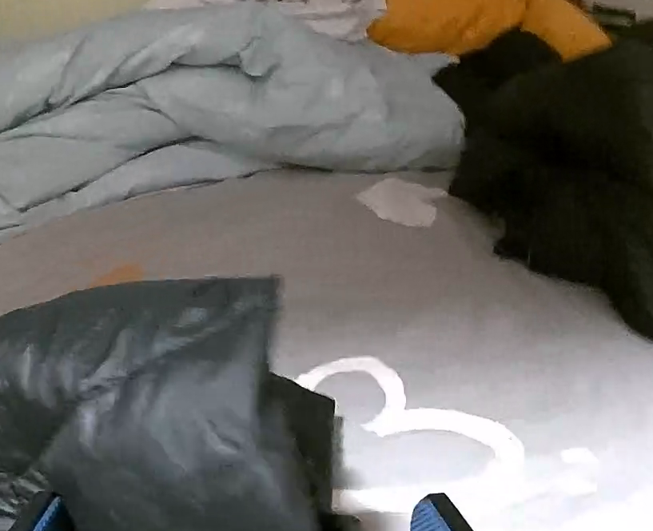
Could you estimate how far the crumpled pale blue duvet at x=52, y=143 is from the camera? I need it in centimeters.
54.9 cm
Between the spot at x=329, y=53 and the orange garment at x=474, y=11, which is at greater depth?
the orange garment at x=474, y=11
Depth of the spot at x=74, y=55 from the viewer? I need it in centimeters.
53.2 cm
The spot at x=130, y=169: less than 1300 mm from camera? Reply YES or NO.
YES
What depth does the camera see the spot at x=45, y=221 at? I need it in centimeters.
52.9 cm
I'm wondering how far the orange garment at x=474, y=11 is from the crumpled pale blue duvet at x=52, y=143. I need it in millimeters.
700 mm
